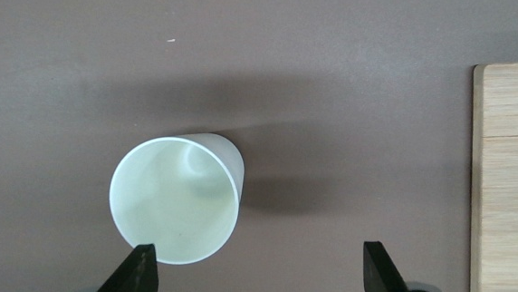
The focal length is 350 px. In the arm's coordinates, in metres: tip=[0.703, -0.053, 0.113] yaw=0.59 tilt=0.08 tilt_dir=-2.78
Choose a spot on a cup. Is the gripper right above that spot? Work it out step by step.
Cup: pixel (177, 187)
Where the gripper would land: (278, 182)
Gap right in the image ≈ -0.073 m
Gap up in the image ≈ 0.002 m
Image right, in the arm's axes = (cos(yaw), sin(yaw)) = (cos(0.59), sin(0.59)) = (0.831, 0.556)
Image up, in the arm's axes = (-sin(yaw), cos(yaw)) = (-0.556, 0.831)
Move = gap right × image right + gap up × image up = -0.073 × (0.831, 0.556) + 0.002 × (-0.556, 0.831) = (-0.062, -0.039) m
Target = tip + move = (0.703, -0.053) + (-0.062, -0.039) = (0.641, -0.092) m
Distance to move = √((-0.062)² + (-0.039)²) = 0.073 m
Lined up (within 0.02 m)? 0.073 ≥ 0.02, so no
